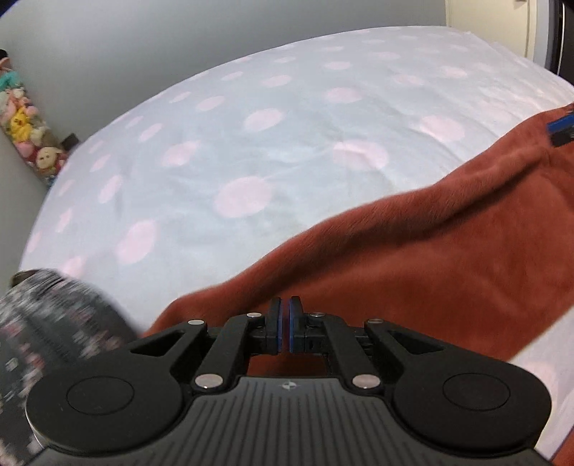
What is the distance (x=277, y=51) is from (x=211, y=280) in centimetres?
78.4

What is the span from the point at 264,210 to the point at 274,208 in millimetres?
11

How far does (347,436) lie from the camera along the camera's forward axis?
43 mm

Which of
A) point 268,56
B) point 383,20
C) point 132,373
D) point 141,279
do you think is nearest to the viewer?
point 132,373

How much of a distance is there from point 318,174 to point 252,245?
0.111 meters

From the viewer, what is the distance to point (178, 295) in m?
0.233

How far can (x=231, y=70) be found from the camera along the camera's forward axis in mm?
645

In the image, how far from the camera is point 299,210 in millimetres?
265

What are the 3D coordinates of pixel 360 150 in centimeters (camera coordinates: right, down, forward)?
(8.4, -10.7, 30.5)

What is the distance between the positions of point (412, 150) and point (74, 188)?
684 millimetres

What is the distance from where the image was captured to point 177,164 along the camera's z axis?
0.373 metres

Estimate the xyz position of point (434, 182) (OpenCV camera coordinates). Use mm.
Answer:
(153, -59, 251)

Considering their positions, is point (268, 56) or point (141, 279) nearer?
point (141, 279)

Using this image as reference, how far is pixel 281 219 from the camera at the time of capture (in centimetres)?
26.2

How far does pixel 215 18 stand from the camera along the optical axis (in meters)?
1.068

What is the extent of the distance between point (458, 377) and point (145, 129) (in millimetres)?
675

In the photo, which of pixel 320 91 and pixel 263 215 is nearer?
pixel 263 215

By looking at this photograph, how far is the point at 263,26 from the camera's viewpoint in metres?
1.171

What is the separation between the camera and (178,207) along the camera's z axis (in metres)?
0.309

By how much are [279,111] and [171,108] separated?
1.111ft

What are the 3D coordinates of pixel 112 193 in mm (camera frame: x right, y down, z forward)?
(-311, -77, 380)

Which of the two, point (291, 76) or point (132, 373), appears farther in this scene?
point (291, 76)

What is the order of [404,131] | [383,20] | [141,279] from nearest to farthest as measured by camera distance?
[141,279] → [404,131] → [383,20]
